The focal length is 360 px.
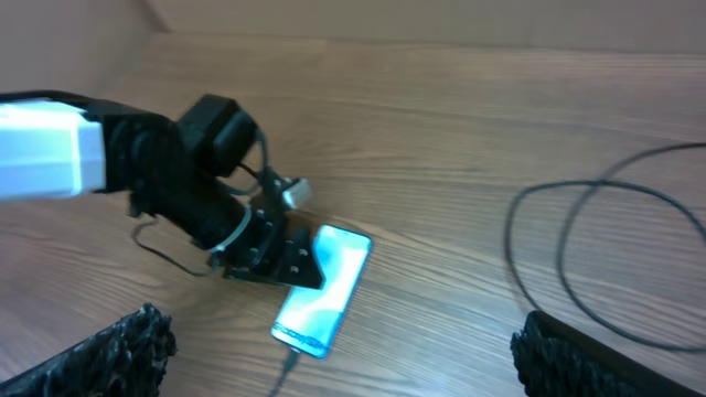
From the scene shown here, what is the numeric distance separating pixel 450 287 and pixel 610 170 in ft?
0.834

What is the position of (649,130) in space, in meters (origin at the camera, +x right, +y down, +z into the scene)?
(0.390, -0.087, 0.462)

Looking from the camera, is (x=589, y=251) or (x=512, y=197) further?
(x=512, y=197)

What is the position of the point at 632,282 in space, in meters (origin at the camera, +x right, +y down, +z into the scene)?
(0.301, 0.091, 0.378)

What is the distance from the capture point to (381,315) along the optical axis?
42.0cm

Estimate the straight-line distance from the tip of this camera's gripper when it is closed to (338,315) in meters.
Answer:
0.346

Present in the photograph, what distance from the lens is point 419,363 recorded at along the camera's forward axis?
38.5 centimetres

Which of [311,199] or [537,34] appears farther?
[537,34]

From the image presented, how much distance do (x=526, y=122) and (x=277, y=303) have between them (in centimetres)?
42.7

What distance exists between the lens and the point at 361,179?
52.6 cm

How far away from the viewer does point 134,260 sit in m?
0.544

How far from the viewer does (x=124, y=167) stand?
0.846ft

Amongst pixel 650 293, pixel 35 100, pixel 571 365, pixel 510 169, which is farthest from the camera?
pixel 510 169

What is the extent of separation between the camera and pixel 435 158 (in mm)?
516

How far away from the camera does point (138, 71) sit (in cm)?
83.1

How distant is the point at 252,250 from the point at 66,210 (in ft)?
1.629

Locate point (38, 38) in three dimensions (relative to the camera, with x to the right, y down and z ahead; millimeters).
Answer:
(-627, -320, 714)

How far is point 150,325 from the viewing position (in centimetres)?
8.5

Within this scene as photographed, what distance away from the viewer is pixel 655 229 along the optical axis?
399mm

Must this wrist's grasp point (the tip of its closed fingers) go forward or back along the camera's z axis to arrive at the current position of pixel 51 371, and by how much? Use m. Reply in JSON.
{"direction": "back", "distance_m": 0.033}

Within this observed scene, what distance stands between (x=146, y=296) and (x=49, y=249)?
24.0cm

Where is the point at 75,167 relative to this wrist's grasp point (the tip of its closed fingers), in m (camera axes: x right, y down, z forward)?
(-0.179, -0.054, 0.137)

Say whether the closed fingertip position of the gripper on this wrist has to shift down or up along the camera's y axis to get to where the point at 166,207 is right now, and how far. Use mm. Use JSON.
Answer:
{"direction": "up", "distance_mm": 25}

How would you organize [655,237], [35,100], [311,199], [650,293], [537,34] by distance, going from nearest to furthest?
[35,100], [650,293], [655,237], [311,199], [537,34]

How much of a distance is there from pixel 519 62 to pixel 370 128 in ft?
0.864

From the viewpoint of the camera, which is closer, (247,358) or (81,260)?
(247,358)

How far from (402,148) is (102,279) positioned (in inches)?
19.55
